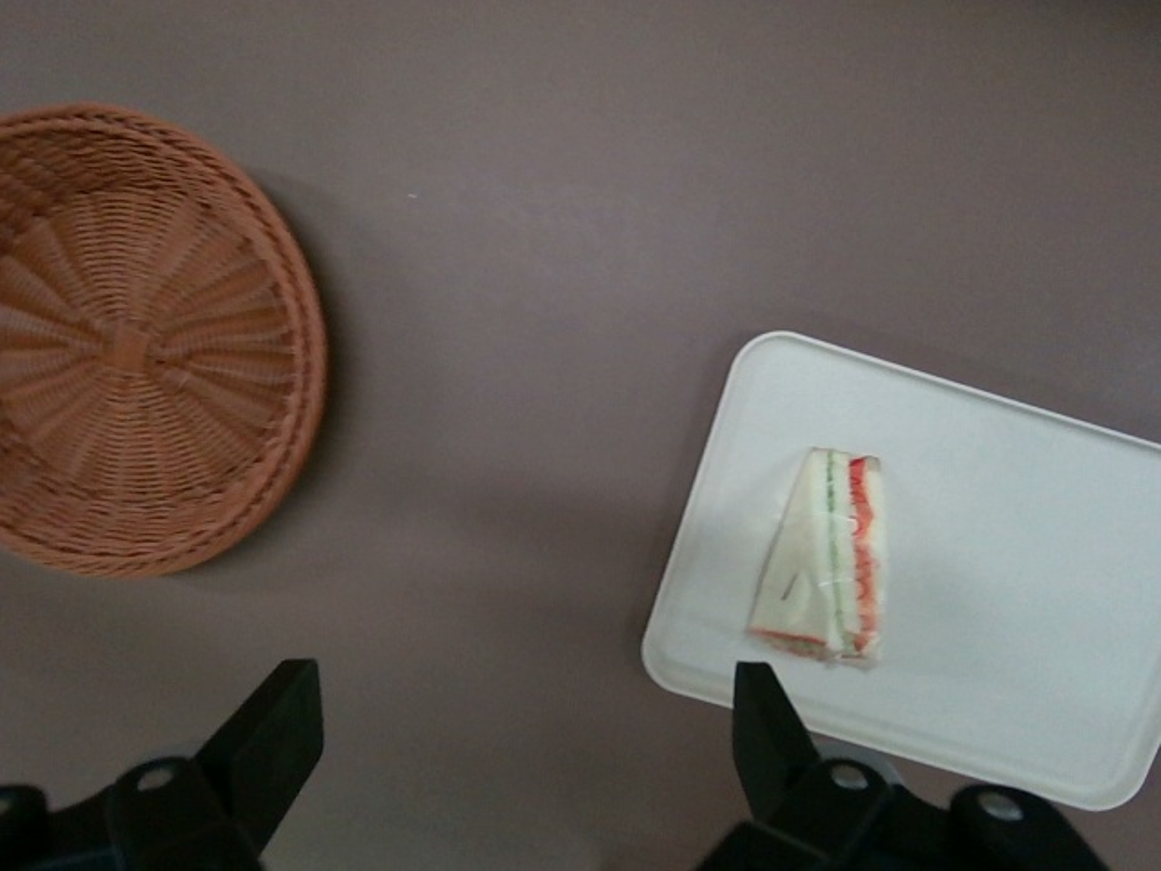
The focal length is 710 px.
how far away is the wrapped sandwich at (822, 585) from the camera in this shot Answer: approx. 0.419 m
